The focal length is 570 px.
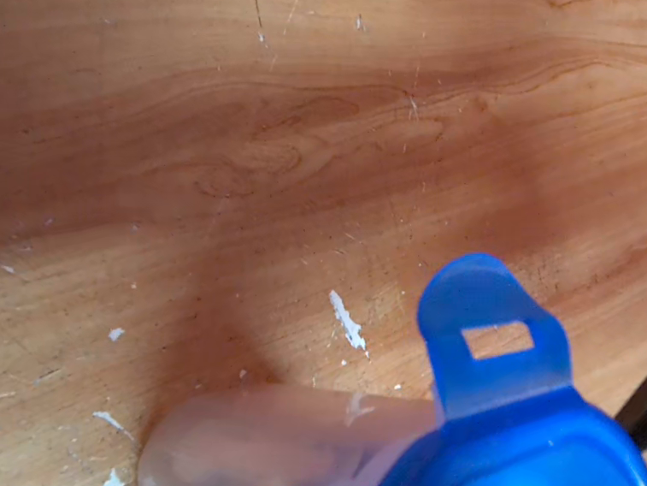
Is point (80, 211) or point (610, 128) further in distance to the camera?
point (610, 128)

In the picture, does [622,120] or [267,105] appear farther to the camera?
[622,120]

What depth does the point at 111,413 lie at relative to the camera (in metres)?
0.20

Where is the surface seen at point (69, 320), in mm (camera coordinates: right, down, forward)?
(-79, 23, 194)

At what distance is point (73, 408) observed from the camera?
7.57 inches

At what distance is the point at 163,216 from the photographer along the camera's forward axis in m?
0.21

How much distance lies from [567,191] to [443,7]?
0.12 m

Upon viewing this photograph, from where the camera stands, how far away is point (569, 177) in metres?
0.33

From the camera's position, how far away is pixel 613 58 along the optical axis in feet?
1.18

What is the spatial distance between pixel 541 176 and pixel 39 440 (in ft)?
0.86

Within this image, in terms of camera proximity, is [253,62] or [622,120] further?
[622,120]

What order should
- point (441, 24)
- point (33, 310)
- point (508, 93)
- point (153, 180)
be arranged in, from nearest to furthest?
1. point (33, 310)
2. point (153, 180)
3. point (441, 24)
4. point (508, 93)

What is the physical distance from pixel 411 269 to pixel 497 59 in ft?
0.41

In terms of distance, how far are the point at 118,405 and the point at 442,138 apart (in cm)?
18.0

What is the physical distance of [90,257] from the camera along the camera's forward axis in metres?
0.20

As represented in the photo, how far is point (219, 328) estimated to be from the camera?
217 millimetres

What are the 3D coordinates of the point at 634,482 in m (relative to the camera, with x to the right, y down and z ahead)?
(0.069, 0.049, 0.118)

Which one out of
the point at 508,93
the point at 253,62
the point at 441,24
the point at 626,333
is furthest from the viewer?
the point at 626,333

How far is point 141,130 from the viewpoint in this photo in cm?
21.0

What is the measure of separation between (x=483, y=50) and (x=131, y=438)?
0.24 m

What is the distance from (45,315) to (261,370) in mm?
75

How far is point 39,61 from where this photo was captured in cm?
19.7

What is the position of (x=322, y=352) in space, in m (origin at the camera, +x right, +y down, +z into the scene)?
(0.001, 0.042, 0.238)
